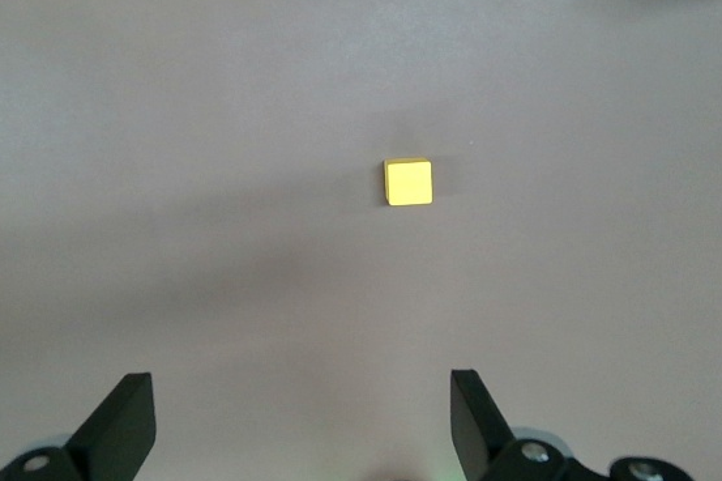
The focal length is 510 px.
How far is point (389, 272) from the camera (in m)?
0.658
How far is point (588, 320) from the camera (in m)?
0.668
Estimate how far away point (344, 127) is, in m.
0.624
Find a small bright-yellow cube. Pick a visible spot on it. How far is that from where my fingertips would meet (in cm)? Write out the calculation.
Where the fingertips would meet: pixel (302, 381), depth ≈ 16.4 cm
Small bright-yellow cube: pixel (406, 175), depth ≈ 58.6 cm
Ahead = object depth - fingertip depth = 58.6 - 16.4 = 42.2 cm
Right of the fingertips ≈ 9.3 cm
Down from the fingertips ≈ -8.4 cm
Distance = sqrt(ahead^2 + right^2 + down^2) = sqrt(42.2^2 + 9.3^2 + (-8.4)^2) = 44.0 cm
